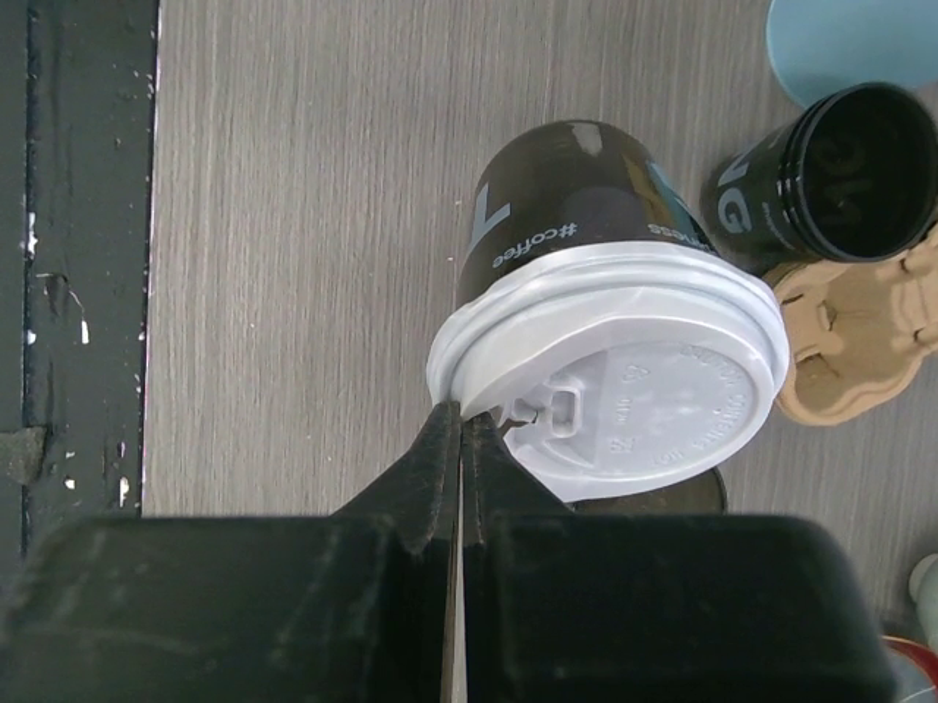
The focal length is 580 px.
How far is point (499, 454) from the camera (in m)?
0.105
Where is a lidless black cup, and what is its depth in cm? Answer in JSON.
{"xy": [839, 186], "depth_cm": 34.6}
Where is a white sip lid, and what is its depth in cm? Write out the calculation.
Position in the image: (636, 355)
Edge pixels: (460, 401), (784, 332)
Size in the image = sqrt((784 - 460)^2 + (401 - 332)^2) = 331 px
True size: about 7.4 cm
Depth = focal length * true size / size in the image = 580 * 7.4 / 331 = 13.0 cm
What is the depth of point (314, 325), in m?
0.344
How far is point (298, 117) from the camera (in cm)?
33.0
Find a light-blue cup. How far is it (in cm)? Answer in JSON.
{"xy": [828, 44], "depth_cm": 34.0}
